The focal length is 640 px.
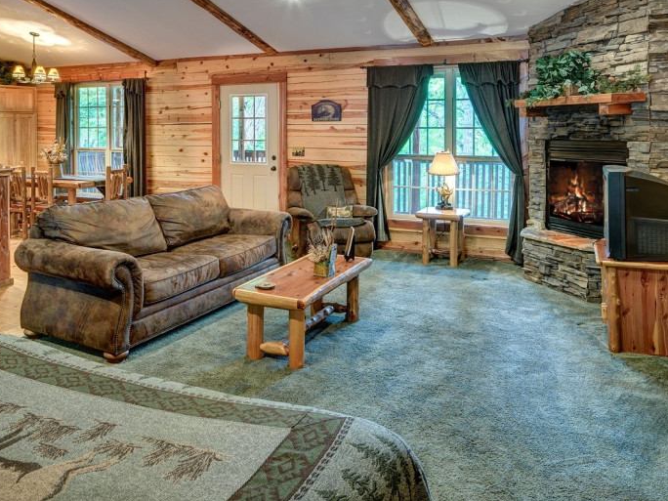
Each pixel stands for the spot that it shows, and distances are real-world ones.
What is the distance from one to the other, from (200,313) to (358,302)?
49.4 inches

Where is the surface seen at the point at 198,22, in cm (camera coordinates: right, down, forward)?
(-151, -253, 705)

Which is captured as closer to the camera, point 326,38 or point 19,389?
point 19,389

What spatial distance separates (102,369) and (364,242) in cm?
474

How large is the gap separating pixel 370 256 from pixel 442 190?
105cm

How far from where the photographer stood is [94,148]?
30.1ft

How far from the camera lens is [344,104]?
739 cm

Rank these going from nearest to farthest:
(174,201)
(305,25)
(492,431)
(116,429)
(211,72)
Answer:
1. (116,429)
2. (492,431)
3. (174,201)
4. (305,25)
5. (211,72)

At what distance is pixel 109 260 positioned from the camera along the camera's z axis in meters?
3.54

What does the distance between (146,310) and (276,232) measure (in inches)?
69.1

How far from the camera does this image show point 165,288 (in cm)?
396

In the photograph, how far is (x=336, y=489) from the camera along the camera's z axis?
53.3 inches

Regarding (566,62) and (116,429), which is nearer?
(116,429)

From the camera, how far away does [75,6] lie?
22.9ft

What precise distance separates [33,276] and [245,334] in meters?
1.39

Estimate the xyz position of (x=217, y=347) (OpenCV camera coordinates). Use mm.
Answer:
(-737, 610, 4006)

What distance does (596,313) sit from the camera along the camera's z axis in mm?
4812

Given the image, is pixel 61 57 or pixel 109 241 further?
pixel 61 57

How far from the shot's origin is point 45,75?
7.56 m

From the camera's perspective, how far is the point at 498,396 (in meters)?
3.29

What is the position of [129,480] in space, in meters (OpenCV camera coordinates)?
(-0.42, 0.47, 1.28)

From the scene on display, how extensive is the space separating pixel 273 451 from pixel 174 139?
7643mm

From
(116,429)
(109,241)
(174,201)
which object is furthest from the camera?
(174,201)
